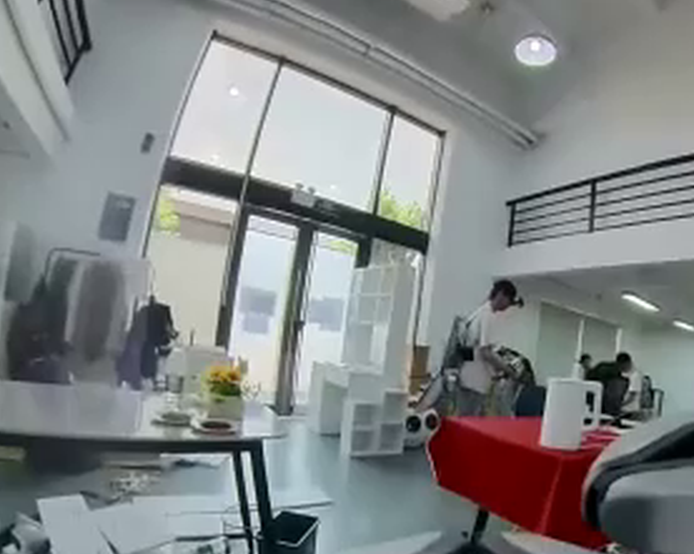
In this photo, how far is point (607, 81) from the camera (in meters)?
4.403

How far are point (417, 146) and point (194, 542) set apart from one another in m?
5.481

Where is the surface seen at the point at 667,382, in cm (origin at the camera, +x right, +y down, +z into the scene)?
(529.3, 165.5, 464.8)

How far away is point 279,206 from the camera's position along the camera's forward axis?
476.4cm

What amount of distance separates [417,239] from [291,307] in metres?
1.993

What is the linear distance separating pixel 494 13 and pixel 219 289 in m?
5.029

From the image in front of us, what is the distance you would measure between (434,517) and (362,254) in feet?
11.869

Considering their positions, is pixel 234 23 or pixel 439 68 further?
pixel 439 68

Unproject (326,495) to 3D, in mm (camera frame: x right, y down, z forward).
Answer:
(-199, 1427, 2314)

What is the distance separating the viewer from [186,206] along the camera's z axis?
443.1 centimetres

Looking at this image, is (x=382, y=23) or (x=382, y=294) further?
(x=382, y=23)

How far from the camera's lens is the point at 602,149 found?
4301mm

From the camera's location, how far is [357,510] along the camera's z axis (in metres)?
2.093

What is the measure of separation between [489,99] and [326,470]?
557.0cm

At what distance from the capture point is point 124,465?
95.45 inches

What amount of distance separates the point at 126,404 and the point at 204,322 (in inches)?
126.04

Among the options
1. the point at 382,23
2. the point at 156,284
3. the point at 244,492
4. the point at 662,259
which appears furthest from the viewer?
the point at 382,23

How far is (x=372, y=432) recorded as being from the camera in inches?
131.32

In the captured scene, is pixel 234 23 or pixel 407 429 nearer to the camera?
pixel 407 429

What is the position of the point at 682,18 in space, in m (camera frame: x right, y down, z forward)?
(4.045, -3.767, 3.364)

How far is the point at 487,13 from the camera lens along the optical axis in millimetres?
4528

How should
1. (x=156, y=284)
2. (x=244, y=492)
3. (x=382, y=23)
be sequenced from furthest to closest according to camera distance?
(x=382, y=23)
(x=156, y=284)
(x=244, y=492)

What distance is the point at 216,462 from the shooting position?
9.014 ft
